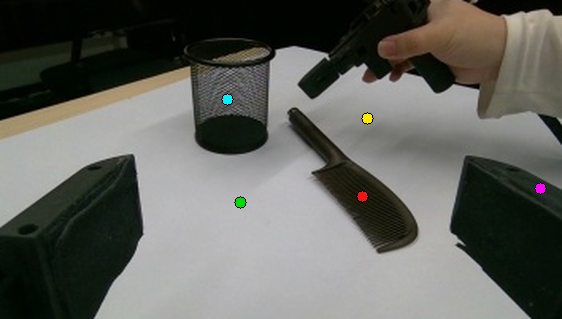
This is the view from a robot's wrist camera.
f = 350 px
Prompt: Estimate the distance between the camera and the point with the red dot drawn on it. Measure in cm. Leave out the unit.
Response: 31.0

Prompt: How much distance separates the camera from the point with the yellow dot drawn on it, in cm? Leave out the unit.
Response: 46.2

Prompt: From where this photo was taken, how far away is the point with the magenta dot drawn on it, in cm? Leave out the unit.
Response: 7.6

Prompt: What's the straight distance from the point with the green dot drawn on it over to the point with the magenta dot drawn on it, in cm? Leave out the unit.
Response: 24.7

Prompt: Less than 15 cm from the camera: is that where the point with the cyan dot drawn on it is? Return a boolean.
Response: false

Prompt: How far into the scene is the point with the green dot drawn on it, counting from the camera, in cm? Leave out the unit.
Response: 30.3

